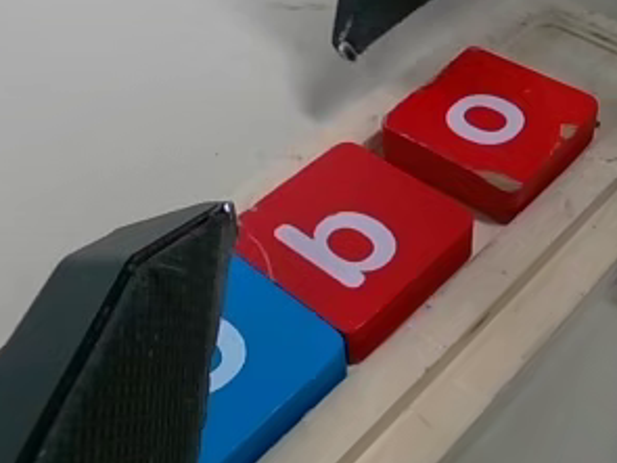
what depth is pixel [197, 265] at
Measure in metres. Reply in plain English. -> I'd say 0.096 m.
what's the real distance pixel [358, 382] to pixel [371, 298]
Measure in metres. Reply in plain English. -> About 0.013 m apart.
distance pixel [218, 237] and pixel [174, 218]
Measure in metres. Reply in plain English. -> I get 0.007 m.
I'd like to know the distance between pixel [222, 267] and pixel [212, 218]. Measure in metres. Reply in plain English. -> Roughly 0.007 m.
From where the camera sits, does pixel [371, 298] lie nearer than pixel [212, 218]? Write 1 for yes and 0 for no. -> 0
